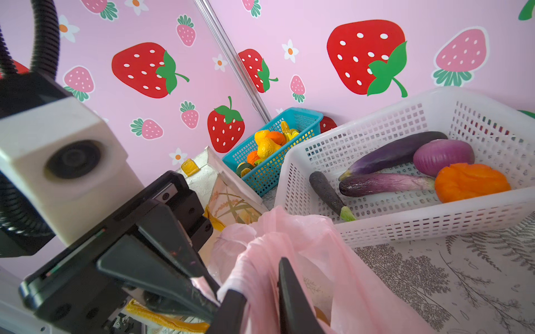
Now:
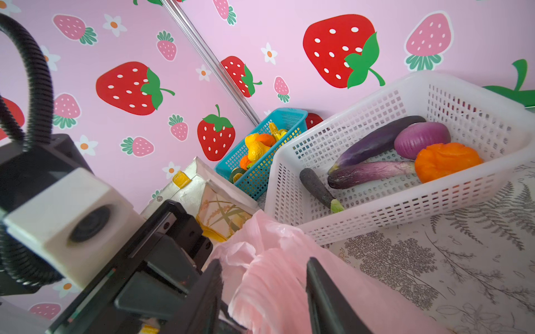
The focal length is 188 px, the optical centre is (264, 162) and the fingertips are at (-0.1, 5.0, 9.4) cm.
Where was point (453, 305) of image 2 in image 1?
[466, 330]
